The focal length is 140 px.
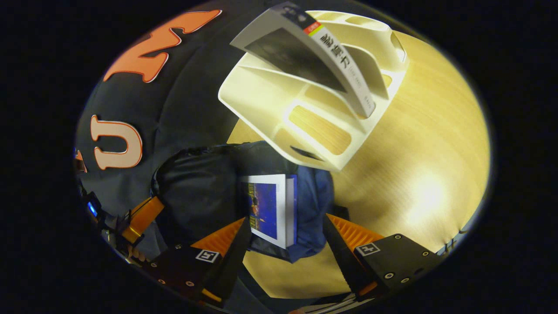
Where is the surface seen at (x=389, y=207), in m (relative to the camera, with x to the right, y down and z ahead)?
(0.189, 0.090, 0.173)

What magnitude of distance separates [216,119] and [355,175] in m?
0.533

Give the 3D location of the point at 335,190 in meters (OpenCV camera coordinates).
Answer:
(0.110, 0.064, 0.254)

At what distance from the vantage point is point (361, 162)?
0.221 m

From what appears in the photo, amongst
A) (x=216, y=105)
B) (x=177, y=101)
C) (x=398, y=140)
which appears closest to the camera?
(x=398, y=140)

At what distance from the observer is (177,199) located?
166 mm

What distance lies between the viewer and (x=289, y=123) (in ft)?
1.112

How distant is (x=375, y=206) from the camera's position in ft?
0.642

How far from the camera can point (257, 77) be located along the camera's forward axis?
0.247m

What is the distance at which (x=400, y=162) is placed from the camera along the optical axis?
167 mm

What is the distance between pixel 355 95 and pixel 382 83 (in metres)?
0.066

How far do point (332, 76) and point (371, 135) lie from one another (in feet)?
0.443

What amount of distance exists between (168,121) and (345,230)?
0.574 metres

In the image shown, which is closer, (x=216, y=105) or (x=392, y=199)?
(x=392, y=199)

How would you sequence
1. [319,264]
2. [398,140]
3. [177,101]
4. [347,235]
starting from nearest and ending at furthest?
[347,235] → [398,140] → [319,264] → [177,101]

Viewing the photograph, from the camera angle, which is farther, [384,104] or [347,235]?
[384,104]

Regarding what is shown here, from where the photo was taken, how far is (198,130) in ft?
1.581

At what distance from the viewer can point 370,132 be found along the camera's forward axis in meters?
0.206

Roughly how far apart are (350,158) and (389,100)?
0.152 meters

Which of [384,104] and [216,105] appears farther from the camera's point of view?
[216,105]

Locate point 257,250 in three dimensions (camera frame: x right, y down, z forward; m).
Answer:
(-0.066, 0.313, 0.350)

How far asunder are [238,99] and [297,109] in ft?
0.477

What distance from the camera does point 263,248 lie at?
0.339m
